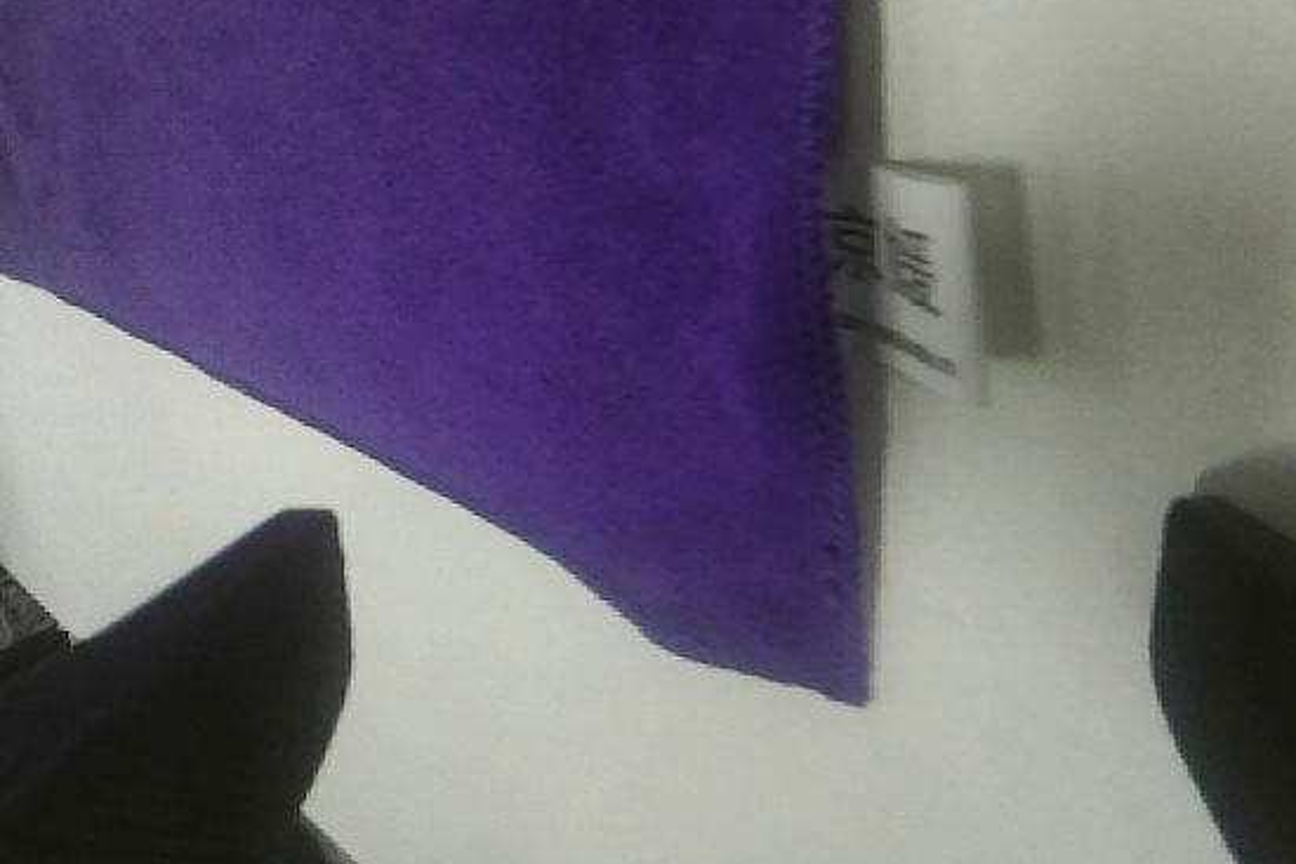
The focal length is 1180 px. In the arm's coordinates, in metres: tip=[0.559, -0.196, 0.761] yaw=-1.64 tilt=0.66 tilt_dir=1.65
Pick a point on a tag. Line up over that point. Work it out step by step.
Tag: at (920, 278)
Going straight down, the gripper lands at: (846, 507)
Error right in the image ≈ 0.007 m
Error up in the image ≈ 0.032 m
Image right, in the arm's axes = (cos(yaw), sin(yaw)) = (cos(-1.64), sin(-1.64)) = (-0.069, -0.998)
Image up, in the arm's axes = (-sin(yaw), cos(yaw)) = (0.998, -0.069)
Move = error right × image right + error up × image up = 0.007 × (-0.069, -0.998) + 0.032 × (0.998, -0.069) = (0.031, -0.009) m
New position = tip + move = (0.559, -0.196) + (0.031, -0.009) = (0.590, -0.205) m
Length of the move = √(0.031² + (-0.009)²) = 0.032 m
Lined up already (within 0.02 m)? 0.032 ≥ 0.02, so no
